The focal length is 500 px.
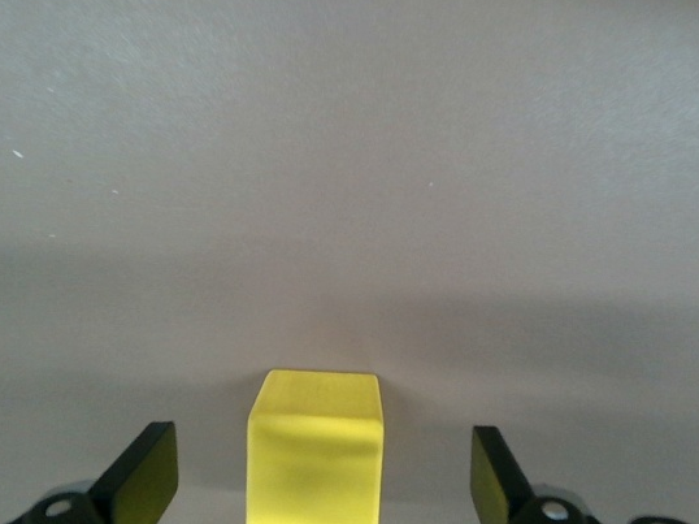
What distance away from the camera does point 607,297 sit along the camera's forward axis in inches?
8.75

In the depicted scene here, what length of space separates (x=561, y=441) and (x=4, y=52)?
0.977 feet

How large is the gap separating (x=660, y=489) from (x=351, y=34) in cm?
25.3

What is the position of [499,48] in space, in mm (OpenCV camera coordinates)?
(63, -90, 208)

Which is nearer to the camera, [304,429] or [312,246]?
[304,429]

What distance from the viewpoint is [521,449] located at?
0.23 m

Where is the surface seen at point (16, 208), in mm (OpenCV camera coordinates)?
(-144, -23, 219)

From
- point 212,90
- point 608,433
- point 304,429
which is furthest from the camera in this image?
point 608,433

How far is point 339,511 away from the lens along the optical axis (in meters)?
0.18

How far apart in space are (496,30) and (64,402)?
0.25 m

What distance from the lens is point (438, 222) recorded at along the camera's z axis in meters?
0.22

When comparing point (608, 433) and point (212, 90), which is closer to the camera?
point (212, 90)

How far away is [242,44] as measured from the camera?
0.21 meters

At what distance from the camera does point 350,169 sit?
0.707ft

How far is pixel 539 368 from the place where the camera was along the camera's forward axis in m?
0.23

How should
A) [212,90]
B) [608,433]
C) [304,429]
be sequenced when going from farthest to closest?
[608,433] > [212,90] > [304,429]

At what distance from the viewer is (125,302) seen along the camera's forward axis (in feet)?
0.74

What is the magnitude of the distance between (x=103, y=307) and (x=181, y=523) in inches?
4.28

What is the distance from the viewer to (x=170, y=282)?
0.22m

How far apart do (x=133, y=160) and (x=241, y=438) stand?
0.437 feet

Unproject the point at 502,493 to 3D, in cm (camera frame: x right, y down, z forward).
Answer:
(3.5, 5.3, 11.5)

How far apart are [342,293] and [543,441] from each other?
11.7 centimetres
